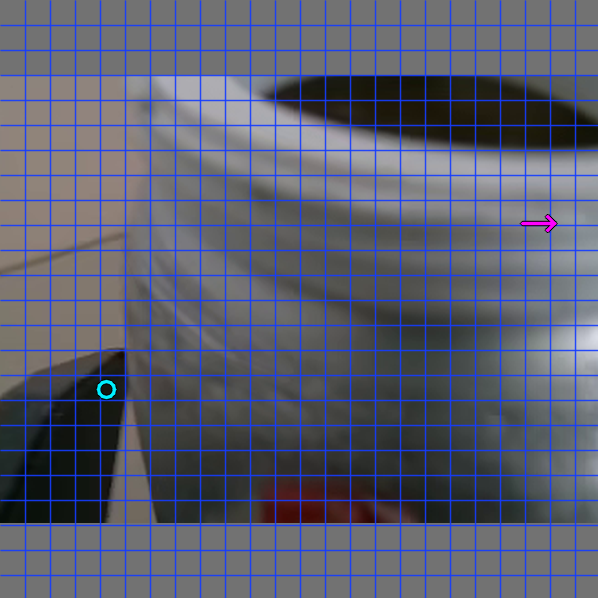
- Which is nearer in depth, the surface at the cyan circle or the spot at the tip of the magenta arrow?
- the spot at the tip of the magenta arrow
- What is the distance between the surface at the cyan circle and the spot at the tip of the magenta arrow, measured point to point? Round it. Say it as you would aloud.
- five centimetres
